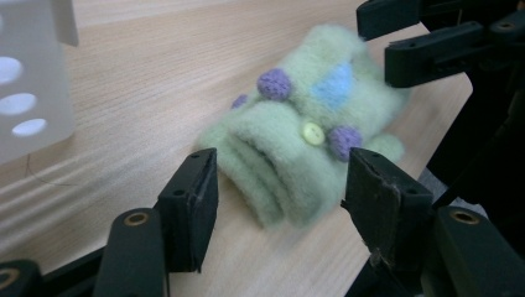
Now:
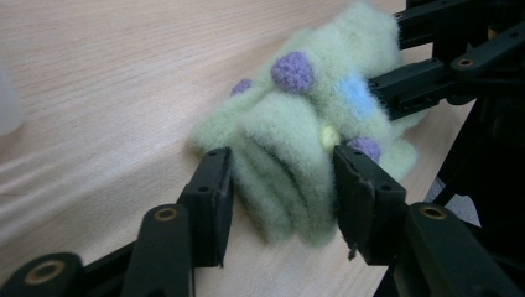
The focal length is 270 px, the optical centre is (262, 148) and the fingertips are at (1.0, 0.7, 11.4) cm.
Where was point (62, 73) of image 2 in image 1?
[100, 94]
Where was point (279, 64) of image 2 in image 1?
[261, 78]
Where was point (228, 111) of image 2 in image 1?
[225, 121]
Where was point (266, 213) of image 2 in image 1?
[257, 202]
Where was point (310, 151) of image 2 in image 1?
[283, 141]
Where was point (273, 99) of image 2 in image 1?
[257, 106]
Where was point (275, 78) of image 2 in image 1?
[260, 88]
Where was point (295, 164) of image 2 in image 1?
[270, 152]
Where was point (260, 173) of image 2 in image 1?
[249, 166]
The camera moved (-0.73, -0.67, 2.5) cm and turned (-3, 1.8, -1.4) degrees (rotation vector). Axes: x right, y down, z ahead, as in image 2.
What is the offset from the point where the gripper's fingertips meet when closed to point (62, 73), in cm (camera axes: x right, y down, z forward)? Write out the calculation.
Match in image 1: (100, 94)
Lens distortion: small
With the camera's turn undone = (100, 94) rotated by (3, -1.8, 1.4) degrees = (88, 74)
Parallax in x = 88 − 62 = 26 px
Pixels from centre = 88 − 262 = -174 px
Depth = (focal length × move right − pixels from centre × move ahead) ÷ parallax = (270 × (-0.73) − (-174) × 2.5) ÷ 26 = (-197.1 − (-435)) ÷ 26 = 237.9 ÷ 26 = 9.2 cm
Right of the camera = (x − centre x) × depth ÷ focal length = (62 − 262) × 9.2 ÷ 270 = -6.8 cm
Down from the camera = (y − centre y) × depth ÷ focal length = (73 − 148) × 9.2 ÷ 270 = -2.6 cm
Offset = (right, down, depth) − fingertips = (-6.8, -2.6, 9.2) − (1.0, 0.7, 11.4) = (-7.8, -3.3, -2.2) cm
Between the fingers? no
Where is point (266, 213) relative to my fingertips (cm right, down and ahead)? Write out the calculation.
Match in image 1: (257, 202)
Lens distortion: small
With the camera's turn undone = (257, 202) rotated by (3, -1.8, 1.4) degrees = (247, 187)
Parallax in y = 187 − 213 = -26 px
Pixels from centre = 187 − 148 = 39 px
Depth = (focal length × move down − pixels from centre × move ahead) ÷ parallax = (270 × (-0.67) − 39 × 2.5) ÷ (-26) = (-180.9 − 97.5) ÷ (-26) = -278.4 ÷ (-26) = 10.7 cm
Right of the camera = (x − centre x) × depth ÷ focal length = (266 − 262) × 10.7 ÷ 270 = 0.2 cm
Down from the camera = (y − centre y) × depth ÷ focal length = (213 − 148) × 10.7 ÷ 270 = 2.6 cm
Offset = (right, down, depth) − fingertips = (0.2, 2.6, 10.7) − (1.0, 0.7, 11.4) = (-0.8, 1.9, -0.7) cm
Between the fingers? maybe
